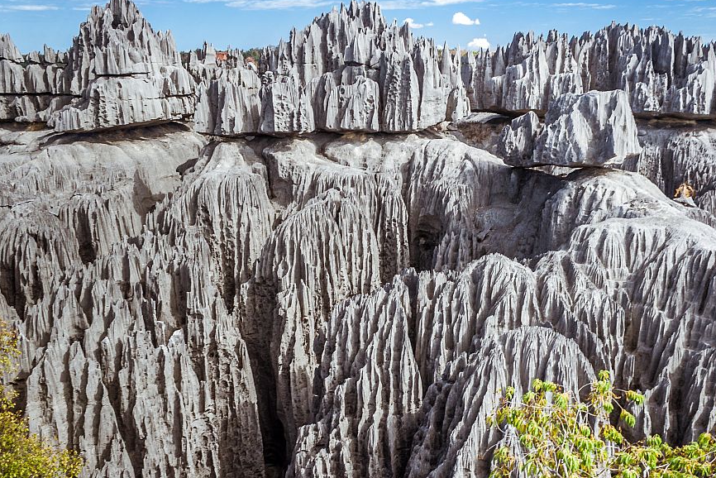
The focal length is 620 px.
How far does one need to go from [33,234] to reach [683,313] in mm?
19034

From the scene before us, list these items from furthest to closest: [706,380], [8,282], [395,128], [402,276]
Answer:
[395,128] → [8,282] → [402,276] → [706,380]

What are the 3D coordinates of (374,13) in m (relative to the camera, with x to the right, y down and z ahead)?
(0.75, -10.34, 28.71)

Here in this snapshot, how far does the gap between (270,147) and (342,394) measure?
13505 mm

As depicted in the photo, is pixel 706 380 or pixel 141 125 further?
pixel 141 125

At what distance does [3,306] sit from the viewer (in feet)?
58.7

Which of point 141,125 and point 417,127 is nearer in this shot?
point 417,127

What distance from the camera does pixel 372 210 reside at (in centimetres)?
2216

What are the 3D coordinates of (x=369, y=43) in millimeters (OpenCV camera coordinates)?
(510, -8232, 26324)

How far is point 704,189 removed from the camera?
84.0ft

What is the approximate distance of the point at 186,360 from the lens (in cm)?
1617

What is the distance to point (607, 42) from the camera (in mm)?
31417

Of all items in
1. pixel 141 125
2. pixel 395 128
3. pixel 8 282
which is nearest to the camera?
pixel 8 282

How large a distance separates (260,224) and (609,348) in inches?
508

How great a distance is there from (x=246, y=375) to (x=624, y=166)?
68.6ft

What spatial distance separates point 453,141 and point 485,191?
335cm

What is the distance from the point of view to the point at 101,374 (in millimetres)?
15342

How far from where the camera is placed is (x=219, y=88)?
2463 centimetres

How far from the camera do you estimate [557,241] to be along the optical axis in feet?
61.1

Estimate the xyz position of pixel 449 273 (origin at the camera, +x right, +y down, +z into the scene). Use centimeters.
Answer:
(229, 86, 1551)

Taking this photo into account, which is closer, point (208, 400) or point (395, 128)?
point (208, 400)

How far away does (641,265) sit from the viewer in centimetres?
1390

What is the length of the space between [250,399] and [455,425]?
7.77 m
